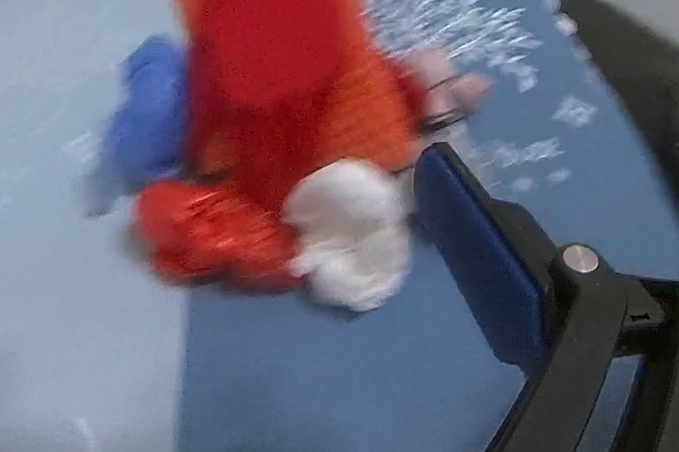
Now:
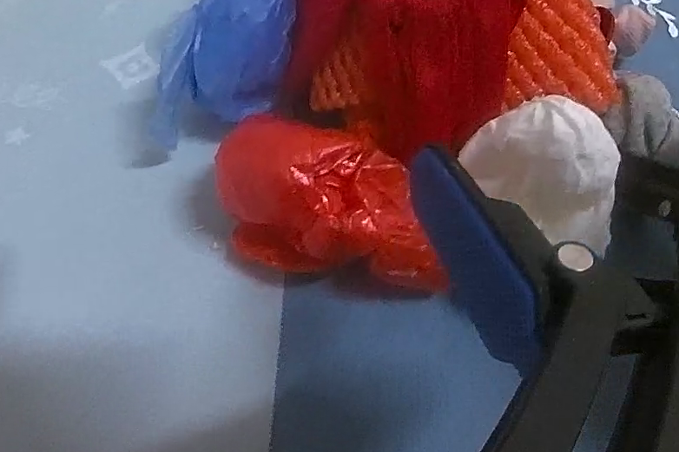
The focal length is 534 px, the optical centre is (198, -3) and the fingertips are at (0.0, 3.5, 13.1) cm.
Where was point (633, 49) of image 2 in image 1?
[466, 109]
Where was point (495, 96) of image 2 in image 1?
[308, 162]
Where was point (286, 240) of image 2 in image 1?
[182, 258]
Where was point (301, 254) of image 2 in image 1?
[193, 266]
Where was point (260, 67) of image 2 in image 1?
[166, 146]
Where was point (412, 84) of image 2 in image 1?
[252, 157]
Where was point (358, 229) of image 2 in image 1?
[220, 247]
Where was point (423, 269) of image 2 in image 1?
[269, 273]
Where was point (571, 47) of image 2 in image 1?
[370, 124]
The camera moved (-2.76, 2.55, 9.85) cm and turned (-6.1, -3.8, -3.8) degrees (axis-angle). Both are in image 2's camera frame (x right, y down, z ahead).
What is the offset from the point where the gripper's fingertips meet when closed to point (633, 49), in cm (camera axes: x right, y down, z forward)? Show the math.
In image 1: (466, 109)
Lens distortion: too large to triangulate
Depth: about 20.2 cm
Right of the camera: about 22.0 cm
Down from the camera: about 2.7 cm
From the fingertips = (right, down, depth) - fingertips = (22.0, 2.7, 20.2) - (0.0, 3.5, 13.1) = (22.0, -0.8, 7.1) cm
Is that point where the fingertips would close? no
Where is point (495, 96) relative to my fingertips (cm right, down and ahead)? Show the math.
In image 1: (308, 162)
Lens distortion: too large to triangulate
Depth: about 14.7 cm
Right of the camera: about 9.3 cm
Down from the camera: about 3.1 cm
From the fingertips = (right, down, depth) - fingertips = (9.3, 3.1, 14.7) - (0.0, 3.5, 13.1) = (9.3, -0.4, 1.6) cm
Is that point where the fingertips would close? no
